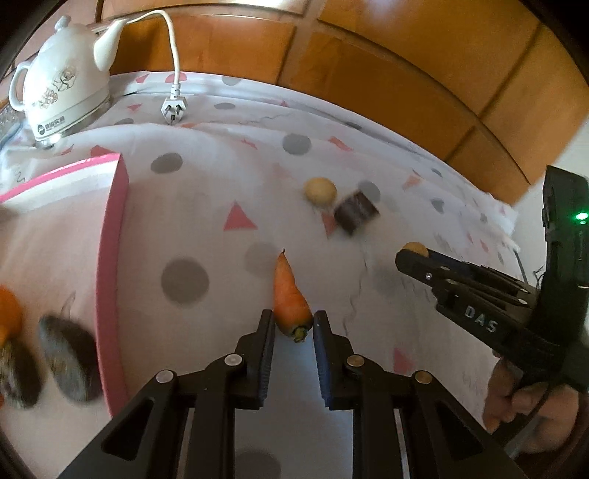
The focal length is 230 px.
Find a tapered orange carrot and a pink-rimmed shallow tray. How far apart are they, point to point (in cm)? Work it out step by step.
Tapered orange carrot: pixel (289, 295), depth: about 12.1 cm
Pink-rimmed shallow tray: pixel (112, 236), depth: about 10.7 cm
Difference across the image: about 11.4 cm
Depth difference = 12.1 - 10.7 = 1.4 cm
Distance = sqrt(difference across the image^2 + depth difference^2) = sqrt(11.4^2 + 1.4^2) = 11.5 cm
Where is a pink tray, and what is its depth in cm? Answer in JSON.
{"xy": [112, 258], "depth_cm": 10.4}
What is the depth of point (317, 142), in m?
0.224
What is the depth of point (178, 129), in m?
0.173
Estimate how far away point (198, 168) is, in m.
0.175
